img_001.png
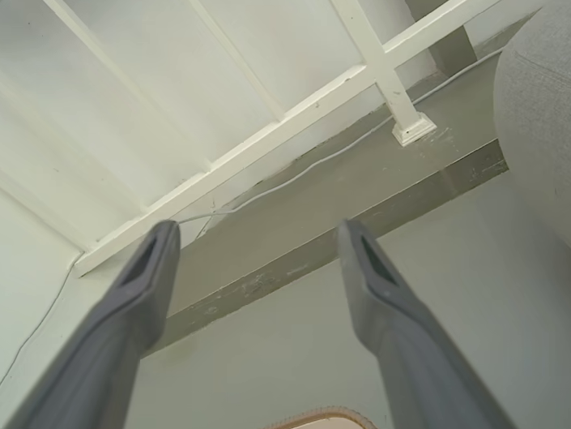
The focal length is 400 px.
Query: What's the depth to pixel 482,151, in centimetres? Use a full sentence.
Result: Relative to the camera, pixel 482,151 sits at a depth of 69.8 centimeters.
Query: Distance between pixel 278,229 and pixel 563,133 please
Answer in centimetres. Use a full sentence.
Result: Measured point to point, pixel 278,229 and pixel 563,133 are 59.4 centimeters apart.
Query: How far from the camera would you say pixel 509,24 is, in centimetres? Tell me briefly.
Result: Pixel 509,24 is at a depth of 90.2 centimeters.
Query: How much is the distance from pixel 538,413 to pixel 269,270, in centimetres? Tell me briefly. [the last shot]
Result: Straight-line distance, pixel 538,413 to pixel 269,270: 48.5 centimeters.
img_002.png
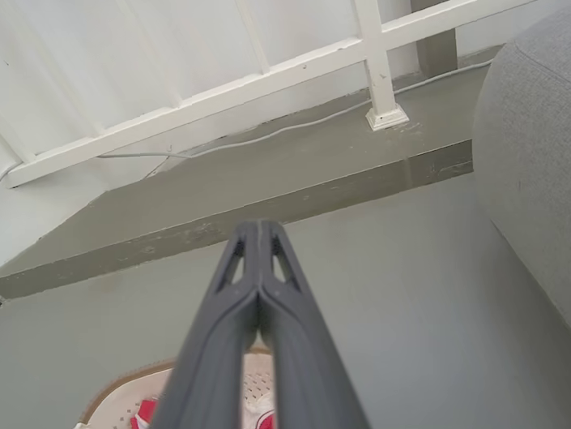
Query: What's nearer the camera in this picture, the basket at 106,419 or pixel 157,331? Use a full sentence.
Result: Of the basket at 106,419 and pixel 157,331, the one in front from the camera's view is the basket at 106,419.
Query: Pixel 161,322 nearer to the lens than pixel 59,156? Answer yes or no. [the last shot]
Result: yes
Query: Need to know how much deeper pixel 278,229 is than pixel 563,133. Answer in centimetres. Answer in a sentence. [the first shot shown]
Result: The depth of pixel 278,229 minus the depth of pixel 563,133 comes out to 53.2 centimeters.
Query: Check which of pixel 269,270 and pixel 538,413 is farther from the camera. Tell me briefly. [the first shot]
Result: For pixel 269,270 versus pixel 538,413, the deeper object is pixel 269,270.
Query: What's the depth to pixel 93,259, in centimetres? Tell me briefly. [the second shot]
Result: Looking through the camera, pixel 93,259 is about 85.4 centimeters away.
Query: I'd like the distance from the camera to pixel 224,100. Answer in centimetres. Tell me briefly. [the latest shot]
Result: The camera is separated from pixel 224,100 by 77.0 centimeters.
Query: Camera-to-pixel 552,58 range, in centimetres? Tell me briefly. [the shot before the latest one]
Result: The camera is separated from pixel 552,58 by 35.5 centimeters.
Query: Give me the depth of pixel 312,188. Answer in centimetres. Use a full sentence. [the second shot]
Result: From where the picture was taken, pixel 312,188 is about 76.1 centimeters away.
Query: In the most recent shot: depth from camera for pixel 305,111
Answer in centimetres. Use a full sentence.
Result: Seen from the camera, pixel 305,111 lies at a depth of 100.0 centimeters.
